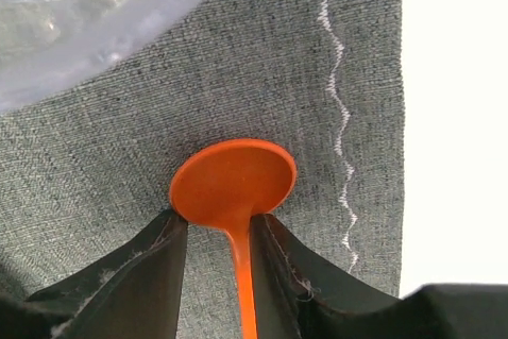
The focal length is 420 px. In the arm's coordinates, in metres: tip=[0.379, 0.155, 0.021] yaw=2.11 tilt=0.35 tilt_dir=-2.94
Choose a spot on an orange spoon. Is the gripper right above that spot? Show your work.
Orange spoon: pixel (237, 179)
Spot straight below the gripper: (216, 222)
Error right in the image ≈ 0.008 m
Error up in the image ≈ 0.019 m
Image right, in the arm's axes = (cos(yaw), sin(yaw)) = (cos(2.11), sin(2.11)) = (-0.513, 0.858)
Image up, in the arm's axes = (-sin(yaw), cos(yaw)) = (-0.858, -0.513)
Move = error right · image right + error up · image up = 0.008 · (-0.513, 0.858) + 0.019 · (-0.858, -0.513) = (-0.020, -0.003) m
Target = tip + move = (0.379, 0.155) + (-0.020, -0.003) = (0.359, 0.152) m
Distance to move = √((-0.020)² + (-0.003)²) = 0.02022 m
Lined up (within 0.02 m)? 0.02022 ≥ 0.02, so no
